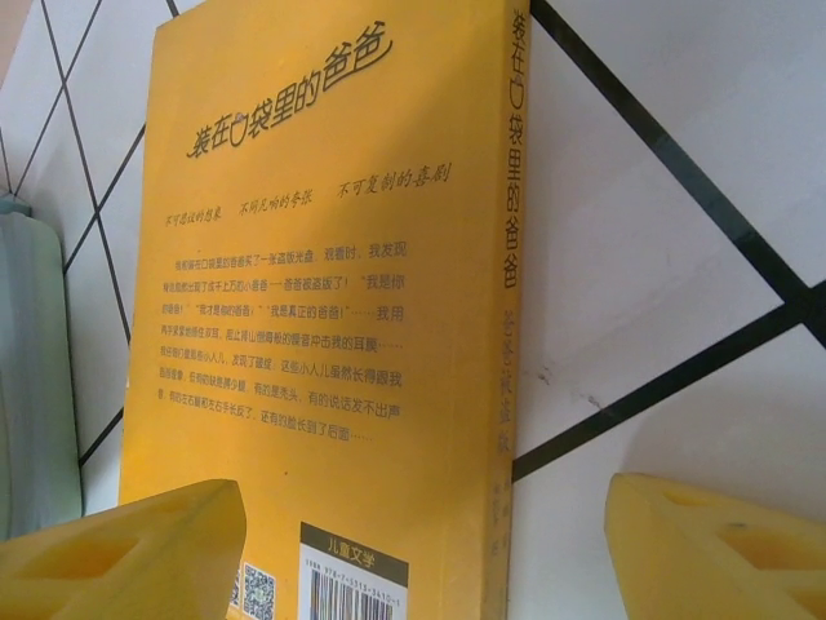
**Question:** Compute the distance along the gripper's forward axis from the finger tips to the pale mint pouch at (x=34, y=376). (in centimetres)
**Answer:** approx. 13.9 centimetres

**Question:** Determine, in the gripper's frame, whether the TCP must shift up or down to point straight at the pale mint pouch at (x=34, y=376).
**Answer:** down

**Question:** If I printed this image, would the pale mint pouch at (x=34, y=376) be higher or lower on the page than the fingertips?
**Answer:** higher

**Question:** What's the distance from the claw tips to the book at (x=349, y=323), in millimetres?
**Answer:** approx. 46 millimetres

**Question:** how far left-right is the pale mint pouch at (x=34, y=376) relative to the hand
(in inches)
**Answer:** left by 7.4 inches

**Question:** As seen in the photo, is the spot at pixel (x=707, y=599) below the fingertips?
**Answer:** yes

